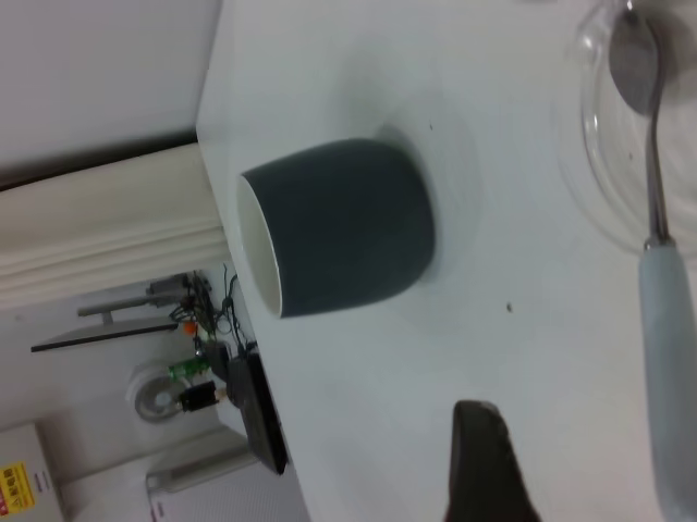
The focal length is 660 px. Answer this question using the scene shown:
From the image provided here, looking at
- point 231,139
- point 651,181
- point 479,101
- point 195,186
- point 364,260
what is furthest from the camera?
point 195,186

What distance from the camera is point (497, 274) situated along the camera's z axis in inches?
12.29

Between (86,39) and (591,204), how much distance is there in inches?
23.31

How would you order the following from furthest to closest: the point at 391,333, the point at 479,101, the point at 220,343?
1. the point at 220,343
2. the point at 391,333
3. the point at 479,101

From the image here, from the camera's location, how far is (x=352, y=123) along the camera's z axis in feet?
1.403

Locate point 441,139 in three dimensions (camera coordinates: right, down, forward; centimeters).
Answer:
(4.9, -6.3, 32.9)

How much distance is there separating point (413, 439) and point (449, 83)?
267 millimetres

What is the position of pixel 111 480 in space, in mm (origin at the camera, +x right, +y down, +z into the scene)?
(-1157, 1068, 3344)

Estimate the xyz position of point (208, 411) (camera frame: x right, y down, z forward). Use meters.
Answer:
(-0.704, 0.759, 3.485)

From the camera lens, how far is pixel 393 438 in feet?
1.689

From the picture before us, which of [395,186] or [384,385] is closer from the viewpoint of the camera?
[395,186]

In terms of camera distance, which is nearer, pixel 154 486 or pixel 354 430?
pixel 354 430

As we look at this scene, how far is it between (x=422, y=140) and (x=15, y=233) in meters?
0.754

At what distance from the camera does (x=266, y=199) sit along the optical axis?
32.5 centimetres

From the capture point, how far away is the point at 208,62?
2.572ft

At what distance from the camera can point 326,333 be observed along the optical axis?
614mm

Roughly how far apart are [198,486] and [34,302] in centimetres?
249.5

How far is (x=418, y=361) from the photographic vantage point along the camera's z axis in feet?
1.404

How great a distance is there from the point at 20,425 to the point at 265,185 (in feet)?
11.034

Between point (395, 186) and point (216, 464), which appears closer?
point (395, 186)

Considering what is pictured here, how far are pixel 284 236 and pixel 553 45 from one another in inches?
5.77

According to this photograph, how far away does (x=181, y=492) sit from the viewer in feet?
10.602

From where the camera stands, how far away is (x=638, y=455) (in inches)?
9.98
